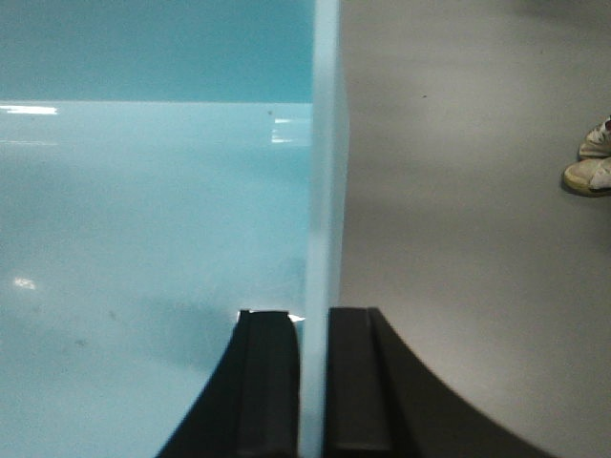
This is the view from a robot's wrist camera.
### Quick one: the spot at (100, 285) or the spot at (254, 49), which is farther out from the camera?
Looks like the spot at (100, 285).

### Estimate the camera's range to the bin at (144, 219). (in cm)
Roughly 25.4 cm.

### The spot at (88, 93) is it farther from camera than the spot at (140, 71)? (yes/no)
yes

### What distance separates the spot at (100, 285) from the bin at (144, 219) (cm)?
4.0 cm

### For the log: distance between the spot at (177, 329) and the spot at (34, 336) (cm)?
Estimated: 7.0 cm.

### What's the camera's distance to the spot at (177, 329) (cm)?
Somewhere near 22.8 cm.

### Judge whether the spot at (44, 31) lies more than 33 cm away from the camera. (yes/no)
no

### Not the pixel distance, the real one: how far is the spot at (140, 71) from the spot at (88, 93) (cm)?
6.1 cm

